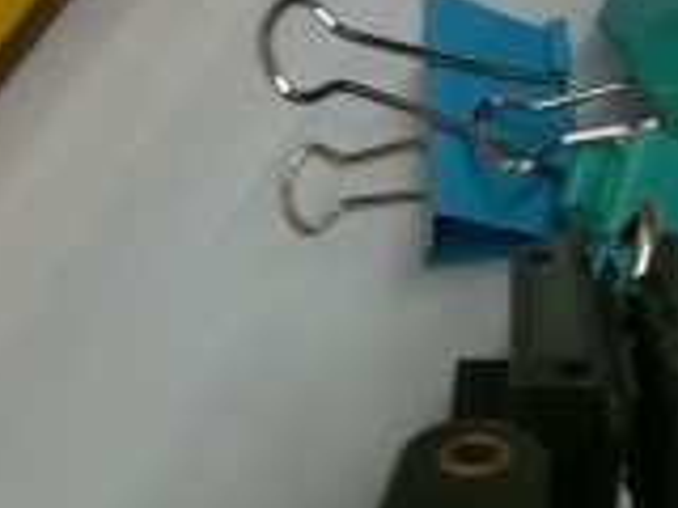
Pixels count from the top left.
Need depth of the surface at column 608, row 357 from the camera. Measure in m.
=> 0.086 m
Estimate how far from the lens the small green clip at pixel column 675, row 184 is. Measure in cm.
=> 11.5 cm
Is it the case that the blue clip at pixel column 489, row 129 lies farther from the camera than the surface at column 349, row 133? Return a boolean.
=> false
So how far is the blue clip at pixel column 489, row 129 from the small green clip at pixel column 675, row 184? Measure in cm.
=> 3.7 cm
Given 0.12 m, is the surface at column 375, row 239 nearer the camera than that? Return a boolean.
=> false
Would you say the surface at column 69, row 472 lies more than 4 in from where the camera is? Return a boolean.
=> true
